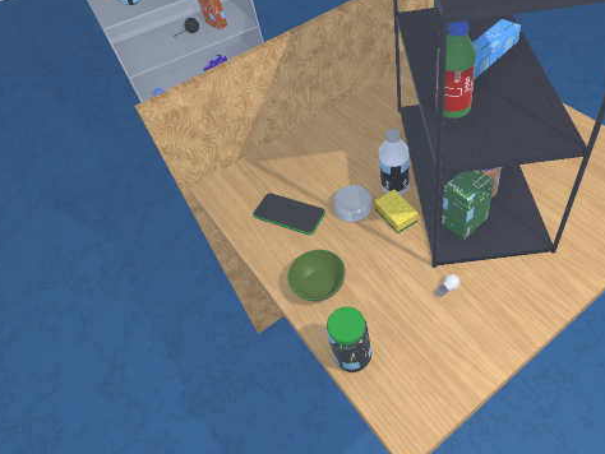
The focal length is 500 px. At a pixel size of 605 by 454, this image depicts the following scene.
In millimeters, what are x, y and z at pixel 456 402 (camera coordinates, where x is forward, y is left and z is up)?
(848, -258, -294)

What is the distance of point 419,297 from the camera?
97.6 centimetres

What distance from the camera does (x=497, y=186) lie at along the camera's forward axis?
1.05 metres

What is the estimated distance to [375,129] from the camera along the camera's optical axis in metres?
1.28

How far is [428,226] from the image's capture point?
1.06m

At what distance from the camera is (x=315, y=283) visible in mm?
1033

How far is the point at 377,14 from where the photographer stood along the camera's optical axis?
1.35m

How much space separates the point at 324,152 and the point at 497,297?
55.4cm

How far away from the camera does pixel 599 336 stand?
1.76 metres

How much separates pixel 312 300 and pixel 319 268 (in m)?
0.10

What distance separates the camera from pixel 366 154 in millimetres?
1234

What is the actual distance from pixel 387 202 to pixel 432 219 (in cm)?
10.4

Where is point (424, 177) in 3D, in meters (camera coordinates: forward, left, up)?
(1.139, -0.281, 0.113)

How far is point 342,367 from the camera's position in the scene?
0.91m

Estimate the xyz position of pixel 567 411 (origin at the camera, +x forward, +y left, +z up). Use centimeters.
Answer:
(163.9, -87.4, -61.0)

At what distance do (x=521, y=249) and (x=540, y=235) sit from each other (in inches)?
2.16

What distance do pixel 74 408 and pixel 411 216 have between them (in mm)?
1563
